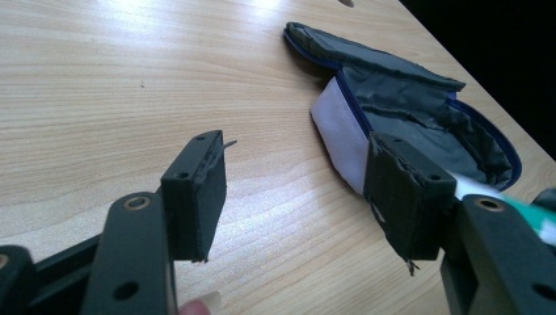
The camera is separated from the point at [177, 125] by 18.6 centimetres.
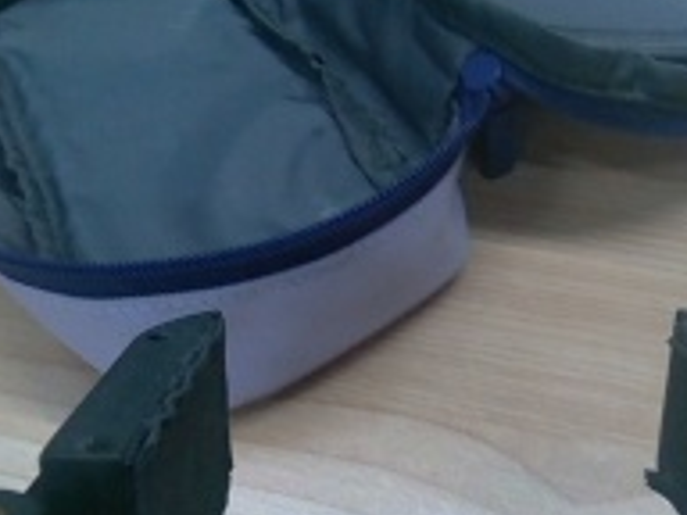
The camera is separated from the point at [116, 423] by 7.4 centimetres.
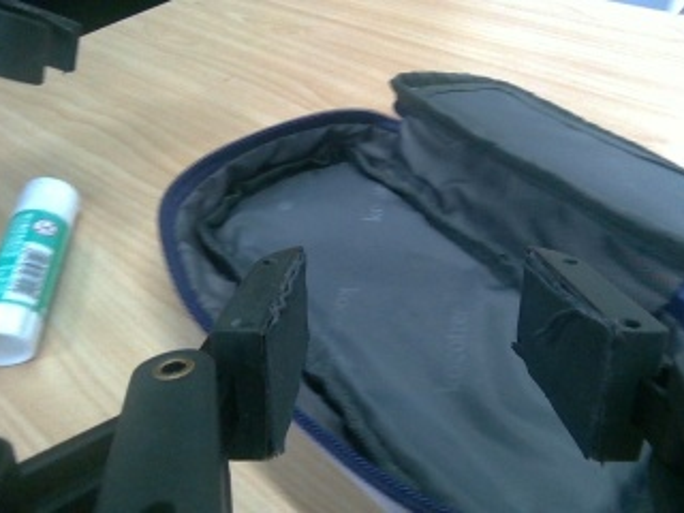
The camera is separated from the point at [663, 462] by 6.2 centimetres.
